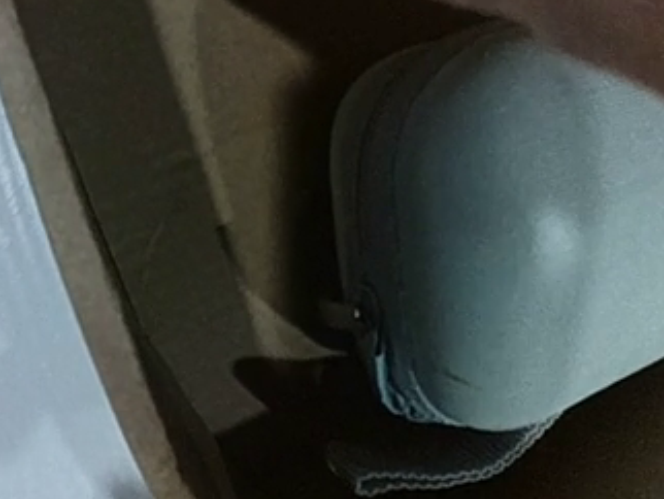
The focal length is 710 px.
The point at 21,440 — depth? 13.1 centimetres
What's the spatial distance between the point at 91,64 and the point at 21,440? 7.7 centimetres
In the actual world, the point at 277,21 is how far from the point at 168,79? 2.6 centimetres
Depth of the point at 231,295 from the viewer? 14.4 centimetres
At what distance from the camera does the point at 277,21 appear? 14.1 centimetres
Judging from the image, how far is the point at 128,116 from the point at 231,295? 4.2 centimetres
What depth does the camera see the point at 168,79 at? 13.5 centimetres
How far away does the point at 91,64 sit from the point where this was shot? 12.8 centimetres
